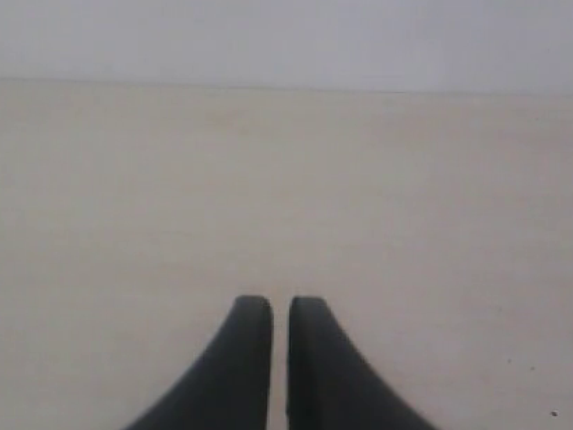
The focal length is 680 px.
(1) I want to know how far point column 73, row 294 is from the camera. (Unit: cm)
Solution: about 41.7 cm
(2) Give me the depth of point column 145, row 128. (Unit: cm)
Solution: about 60.4 cm
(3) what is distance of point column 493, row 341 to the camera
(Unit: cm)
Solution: about 38.9 cm
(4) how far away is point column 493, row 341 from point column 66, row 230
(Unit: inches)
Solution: about 11.3 in
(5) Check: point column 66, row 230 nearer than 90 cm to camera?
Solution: yes
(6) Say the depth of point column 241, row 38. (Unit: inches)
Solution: about 25.2 in
